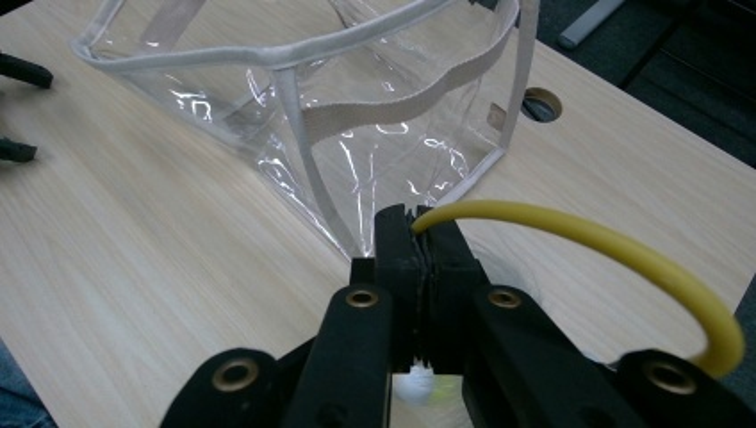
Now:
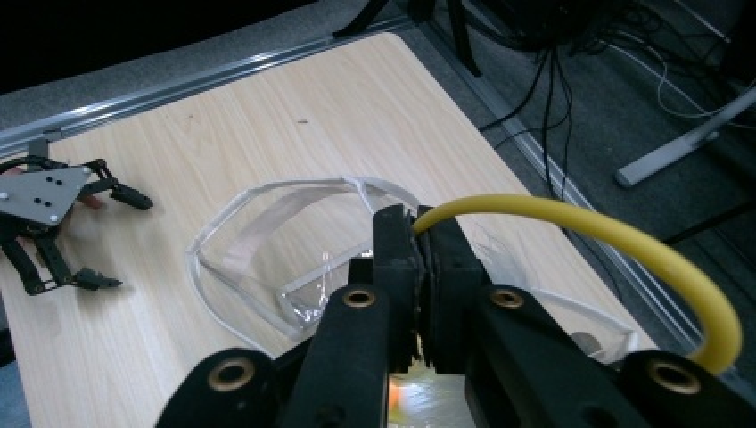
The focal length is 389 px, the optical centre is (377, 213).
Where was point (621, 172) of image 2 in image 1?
[563, 35]
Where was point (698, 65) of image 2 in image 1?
out of view
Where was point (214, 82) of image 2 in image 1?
hidden
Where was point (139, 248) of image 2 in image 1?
[52, 122]
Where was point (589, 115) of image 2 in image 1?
out of view
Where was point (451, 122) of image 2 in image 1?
out of view
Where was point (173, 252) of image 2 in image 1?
[90, 117]
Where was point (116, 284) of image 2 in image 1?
[29, 149]
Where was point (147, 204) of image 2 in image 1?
[44, 74]
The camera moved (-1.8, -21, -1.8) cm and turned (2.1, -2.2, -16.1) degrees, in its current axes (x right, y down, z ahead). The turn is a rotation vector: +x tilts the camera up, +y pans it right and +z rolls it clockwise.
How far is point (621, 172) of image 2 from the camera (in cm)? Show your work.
Same point in image 1: (563, 35)
Lens distortion: small
With the camera's turn undone = (563, 35) rotated by (-2.1, 2.2, 16.1) degrees = (620, 109)
Parallax in y = 109 − 172 = -63 px
Pixels from centre = 109 − 213 = -104 px
Depth = (focal length × move down − pixels from centre × move ahead) ÷ parallax = (389 × (-21) − (-104) × (-1.8)) ÷ (-63) = (-8169 − 187.2) ÷ (-63) = -8356.2 ÷ (-63) = 132.6 cm
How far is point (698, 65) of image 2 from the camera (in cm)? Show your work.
Same point in image 1: out of view, so can't triangulate
Depth by eye ≈ 163.0 cm
